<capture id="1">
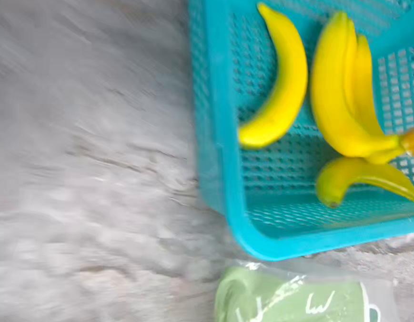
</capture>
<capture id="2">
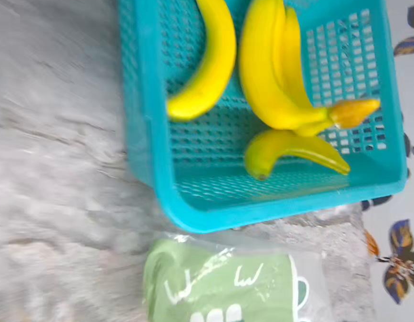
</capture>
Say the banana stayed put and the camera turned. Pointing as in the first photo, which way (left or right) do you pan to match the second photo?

right

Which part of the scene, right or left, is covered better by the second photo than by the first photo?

right

